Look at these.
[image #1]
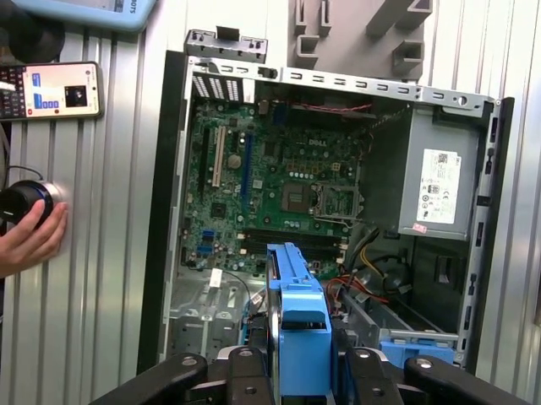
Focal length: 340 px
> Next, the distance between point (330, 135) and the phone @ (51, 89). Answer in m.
0.406
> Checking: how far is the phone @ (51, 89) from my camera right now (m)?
0.471
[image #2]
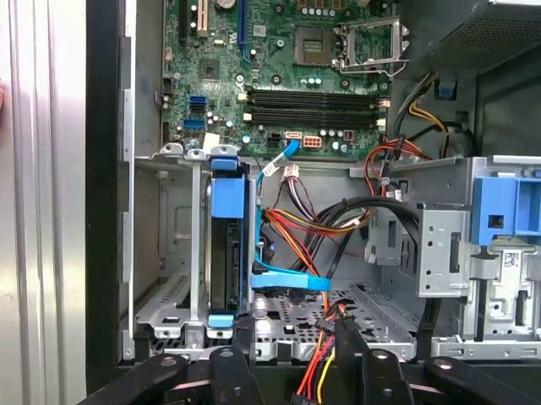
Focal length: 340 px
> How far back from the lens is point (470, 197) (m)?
0.229
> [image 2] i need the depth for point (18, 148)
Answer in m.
0.363
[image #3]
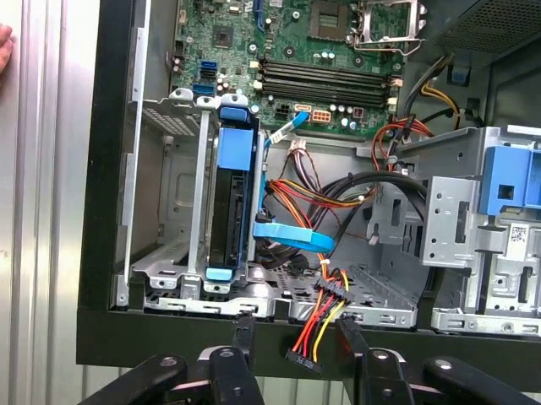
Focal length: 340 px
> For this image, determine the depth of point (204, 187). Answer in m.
0.223
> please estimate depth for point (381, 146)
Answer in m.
0.371
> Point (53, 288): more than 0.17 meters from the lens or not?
Yes
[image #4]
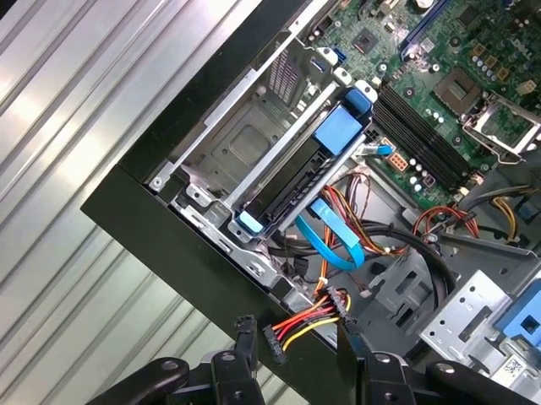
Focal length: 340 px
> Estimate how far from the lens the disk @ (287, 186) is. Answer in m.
0.221
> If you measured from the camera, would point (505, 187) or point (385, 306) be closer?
point (385, 306)
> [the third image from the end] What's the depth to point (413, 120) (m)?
0.378
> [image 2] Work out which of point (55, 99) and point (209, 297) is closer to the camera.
point (209, 297)
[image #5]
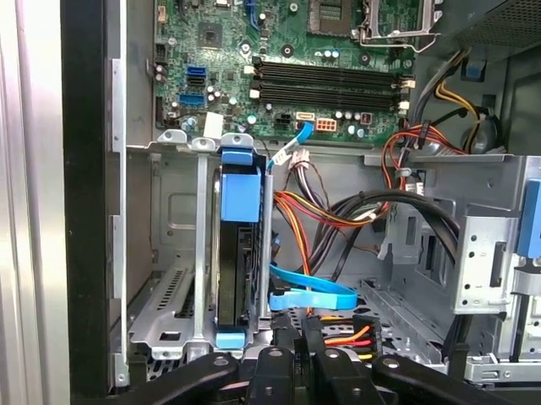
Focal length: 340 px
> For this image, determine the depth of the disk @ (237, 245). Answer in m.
0.194
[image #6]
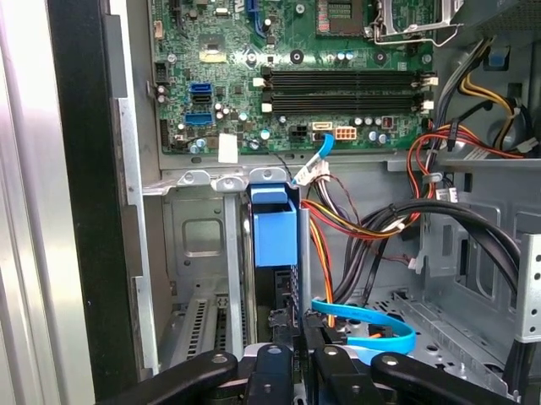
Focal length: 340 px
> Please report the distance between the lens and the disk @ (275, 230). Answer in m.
0.163
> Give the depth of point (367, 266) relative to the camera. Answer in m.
0.337
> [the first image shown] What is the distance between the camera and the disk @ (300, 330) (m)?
0.135
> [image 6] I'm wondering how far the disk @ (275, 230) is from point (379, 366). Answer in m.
0.079
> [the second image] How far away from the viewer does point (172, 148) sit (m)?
0.216
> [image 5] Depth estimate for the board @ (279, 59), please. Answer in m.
0.315
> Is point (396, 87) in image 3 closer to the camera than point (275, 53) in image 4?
No
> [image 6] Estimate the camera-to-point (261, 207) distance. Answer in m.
0.162
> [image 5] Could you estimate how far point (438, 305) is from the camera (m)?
0.275
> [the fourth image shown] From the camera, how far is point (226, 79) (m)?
0.196
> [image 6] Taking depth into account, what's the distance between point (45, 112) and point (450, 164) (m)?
0.352
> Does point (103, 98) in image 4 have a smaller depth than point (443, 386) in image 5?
No
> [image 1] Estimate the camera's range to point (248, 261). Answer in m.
0.491
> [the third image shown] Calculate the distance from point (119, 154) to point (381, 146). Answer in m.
0.277
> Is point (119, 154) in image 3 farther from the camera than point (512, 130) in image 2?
No
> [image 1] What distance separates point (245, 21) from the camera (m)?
0.491
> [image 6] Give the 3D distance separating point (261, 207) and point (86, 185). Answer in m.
0.076
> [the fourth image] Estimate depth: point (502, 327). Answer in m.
0.216
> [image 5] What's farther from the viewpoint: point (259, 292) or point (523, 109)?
point (523, 109)
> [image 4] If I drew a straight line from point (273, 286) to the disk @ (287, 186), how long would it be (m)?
0.065
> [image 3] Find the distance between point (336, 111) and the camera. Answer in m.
0.359
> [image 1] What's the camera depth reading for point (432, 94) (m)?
0.338
